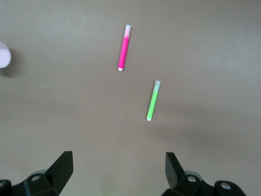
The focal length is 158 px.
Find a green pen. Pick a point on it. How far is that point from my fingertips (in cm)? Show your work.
Where the fingertips would meet: pixel (121, 156), depth ~ 16.4 cm
Green pen: pixel (153, 101), depth ~ 50.4 cm
Forward = object depth - fingertip depth = 50.4 - 16.4 = 34.0 cm
Right of the fingertips ~ 8.0 cm
Down from the fingertips ~ -5.2 cm
Distance = sqrt(forward**2 + right**2 + down**2) = sqrt(34.0**2 + 8.0**2 + (-5.2)**2) = 35.3 cm
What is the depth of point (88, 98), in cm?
52.0
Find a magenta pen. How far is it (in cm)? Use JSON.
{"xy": [124, 47], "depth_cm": 47.6}
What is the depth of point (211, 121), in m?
0.523
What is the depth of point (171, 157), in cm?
13.3
